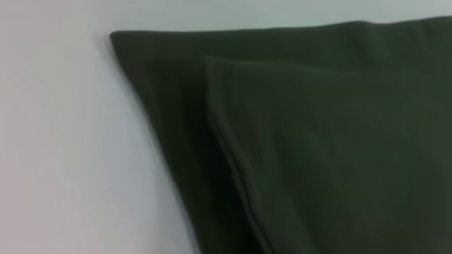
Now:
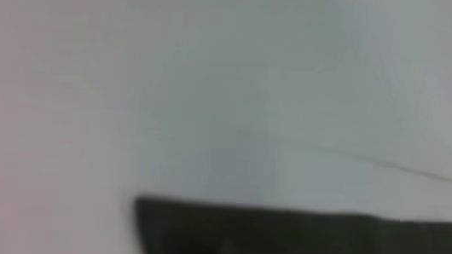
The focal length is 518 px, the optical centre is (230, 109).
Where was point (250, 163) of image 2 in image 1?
out of view
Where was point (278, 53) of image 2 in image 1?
out of view
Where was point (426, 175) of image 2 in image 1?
out of view
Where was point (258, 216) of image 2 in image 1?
[244, 36]
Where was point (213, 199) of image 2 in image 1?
[194, 27]
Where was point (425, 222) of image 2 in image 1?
[417, 20]
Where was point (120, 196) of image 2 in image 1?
[94, 34]
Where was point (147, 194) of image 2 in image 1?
[122, 30]
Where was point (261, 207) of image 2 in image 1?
[245, 28]
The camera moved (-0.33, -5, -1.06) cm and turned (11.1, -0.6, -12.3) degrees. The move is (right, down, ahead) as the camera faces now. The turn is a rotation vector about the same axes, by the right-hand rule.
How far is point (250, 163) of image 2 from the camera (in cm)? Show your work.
Same point in image 1: out of view, so can't triangulate
Estimated depth ≈ 37.0 cm
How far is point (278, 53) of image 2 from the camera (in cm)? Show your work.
Same point in image 1: out of view, so can't triangulate
Estimated depth ≈ 48.5 cm
